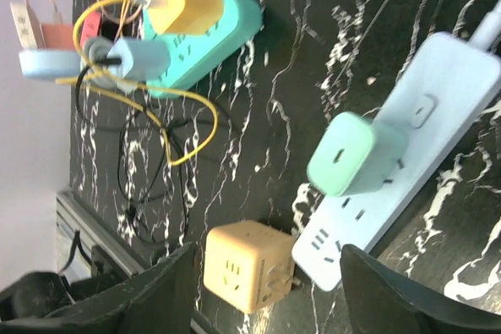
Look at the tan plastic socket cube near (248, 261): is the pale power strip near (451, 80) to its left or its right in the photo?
right
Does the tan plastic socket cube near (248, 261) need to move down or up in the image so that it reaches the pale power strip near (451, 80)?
up
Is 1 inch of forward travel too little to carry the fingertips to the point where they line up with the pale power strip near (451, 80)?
yes
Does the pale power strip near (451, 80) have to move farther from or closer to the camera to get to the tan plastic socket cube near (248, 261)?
farther
